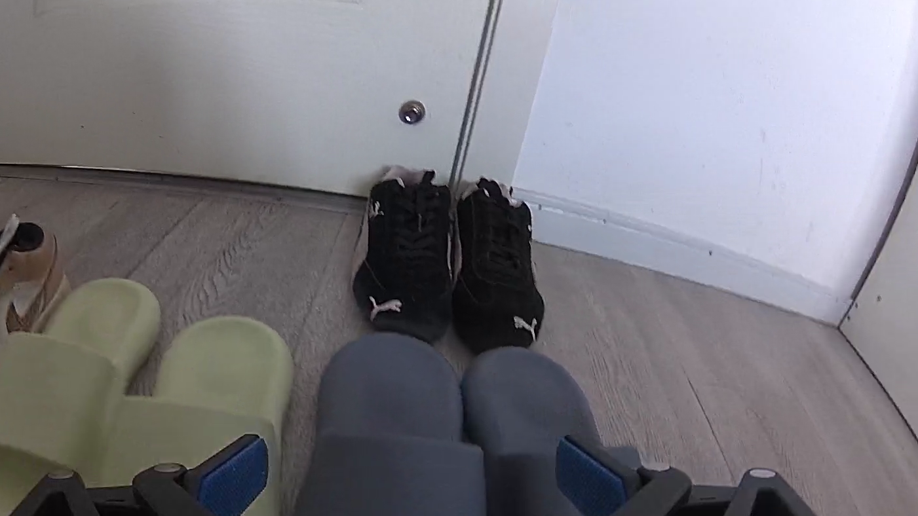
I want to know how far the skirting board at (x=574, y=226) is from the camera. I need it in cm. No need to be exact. 64 cm
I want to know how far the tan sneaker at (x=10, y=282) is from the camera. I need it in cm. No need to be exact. 28 cm
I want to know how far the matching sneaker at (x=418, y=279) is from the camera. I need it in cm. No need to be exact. 44 cm
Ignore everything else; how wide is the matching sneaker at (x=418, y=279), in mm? 174 mm
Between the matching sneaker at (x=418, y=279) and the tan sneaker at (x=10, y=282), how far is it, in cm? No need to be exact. 35 cm
